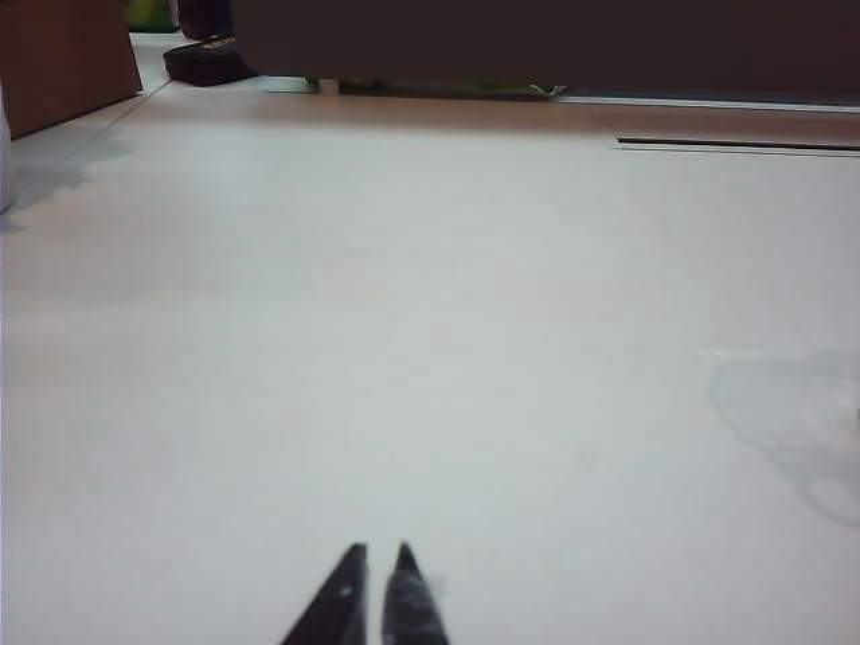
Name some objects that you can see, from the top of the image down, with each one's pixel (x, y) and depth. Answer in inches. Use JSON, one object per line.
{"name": "dark brown panel", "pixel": [726, 49], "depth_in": 27.8}
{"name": "brown box", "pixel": [61, 59], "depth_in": 24.0}
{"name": "black object", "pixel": [218, 61], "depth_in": 29.6}
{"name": "clear plastic object", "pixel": [804, 417], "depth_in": 12.1}

